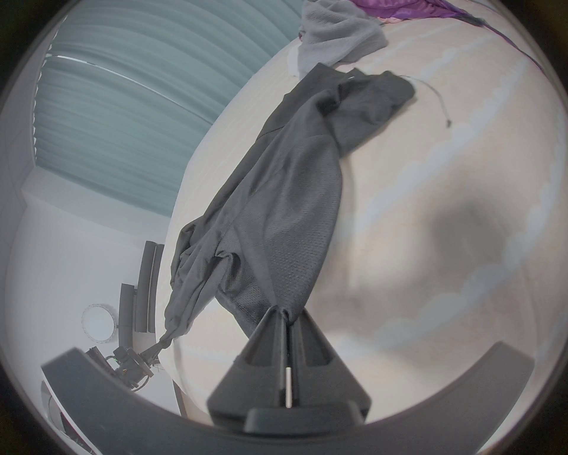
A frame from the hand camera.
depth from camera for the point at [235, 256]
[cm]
16.5 cm
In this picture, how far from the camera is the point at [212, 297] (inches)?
7.5 in
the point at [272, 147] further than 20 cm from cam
Nope
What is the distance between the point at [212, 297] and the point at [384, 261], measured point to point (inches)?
8.2 in
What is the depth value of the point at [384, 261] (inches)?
3.0 in
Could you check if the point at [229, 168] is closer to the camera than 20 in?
Yep
